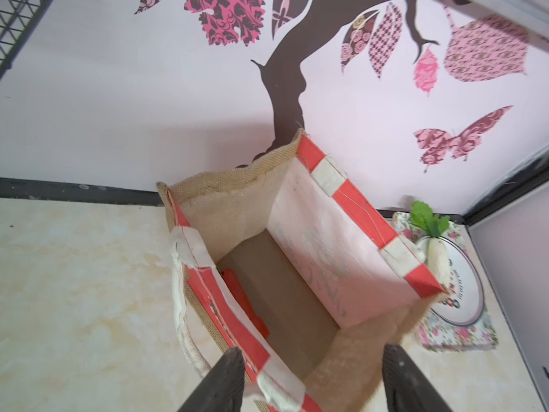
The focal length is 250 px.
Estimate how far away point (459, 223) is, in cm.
78.8
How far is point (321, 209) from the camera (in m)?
0.357
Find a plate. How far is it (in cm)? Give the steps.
Position in the image: (460, 308)
Opposite edges: (456, 325), (464, 252)
Span in pixels = √((464 - 456)² + (325 - 252)²) = 73 px
True span ≈ 17.5 cm
Depth = focal length × true span / span in pixels = 250 × 17.5 / 73 = 59.9 cm
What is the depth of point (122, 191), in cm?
44.7
